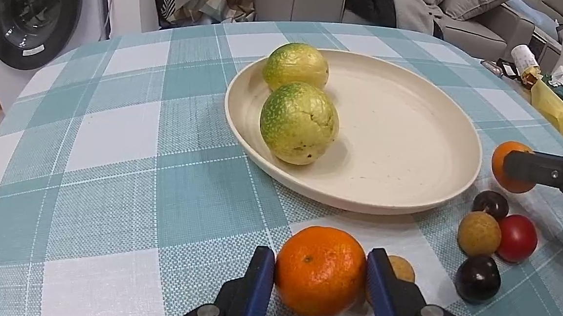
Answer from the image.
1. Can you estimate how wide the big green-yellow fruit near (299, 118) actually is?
2.1 inches
